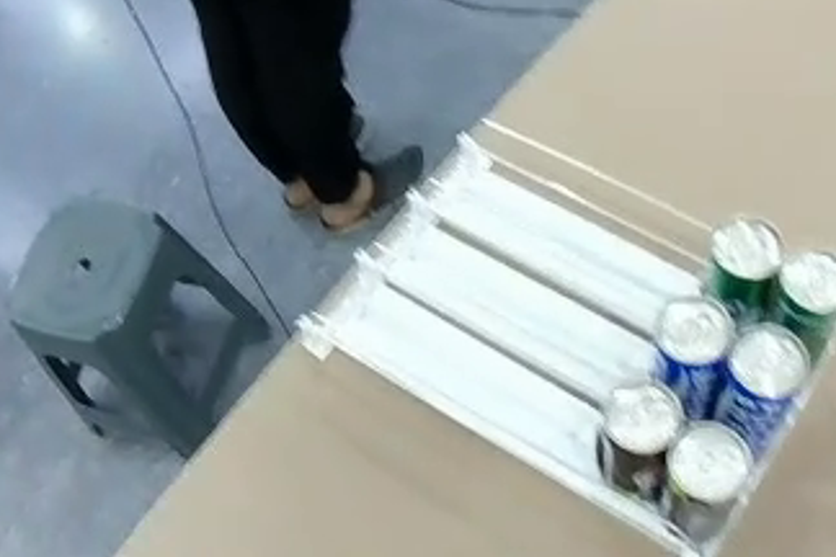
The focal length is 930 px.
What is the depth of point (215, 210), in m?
2.02
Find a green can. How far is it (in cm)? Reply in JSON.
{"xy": [749, 248], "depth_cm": 62.6}
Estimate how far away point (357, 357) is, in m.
0.77
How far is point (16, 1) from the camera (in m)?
2.53
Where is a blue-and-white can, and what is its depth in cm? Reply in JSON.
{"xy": [767, 362], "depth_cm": 58.3}
